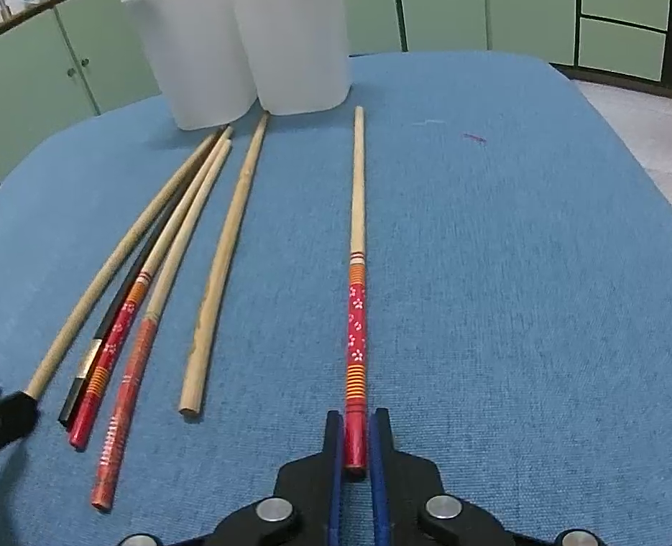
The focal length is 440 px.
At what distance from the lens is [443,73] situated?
32.2cm

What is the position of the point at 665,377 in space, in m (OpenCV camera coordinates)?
(0.108, 0.032, 0.113)

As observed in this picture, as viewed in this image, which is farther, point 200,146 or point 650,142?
point 650,142

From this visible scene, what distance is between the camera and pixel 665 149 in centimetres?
107.2

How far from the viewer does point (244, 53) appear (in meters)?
0.285

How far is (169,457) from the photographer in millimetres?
128

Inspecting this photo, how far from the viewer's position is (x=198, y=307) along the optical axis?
0.177 meters

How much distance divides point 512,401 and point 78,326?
187 mm

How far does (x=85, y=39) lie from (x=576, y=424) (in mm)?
1805

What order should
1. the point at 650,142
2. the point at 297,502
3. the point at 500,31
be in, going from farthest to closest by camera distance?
the point at 500,31 > the point at 650,142 > the point at 297,502

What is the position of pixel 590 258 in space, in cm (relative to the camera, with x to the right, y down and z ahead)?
(10.2, -0.8, 15.7)

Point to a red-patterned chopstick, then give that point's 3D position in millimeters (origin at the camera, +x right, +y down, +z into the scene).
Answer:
(356, 323), at (7, 17, 151)

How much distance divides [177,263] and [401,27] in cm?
184.5

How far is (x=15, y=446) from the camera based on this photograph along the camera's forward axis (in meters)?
0.140

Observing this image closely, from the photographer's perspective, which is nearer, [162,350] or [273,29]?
[162,350]

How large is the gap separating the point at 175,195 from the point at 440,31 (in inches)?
69.23

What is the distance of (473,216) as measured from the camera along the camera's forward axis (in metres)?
0.186

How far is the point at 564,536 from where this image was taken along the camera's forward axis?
0.062 meters
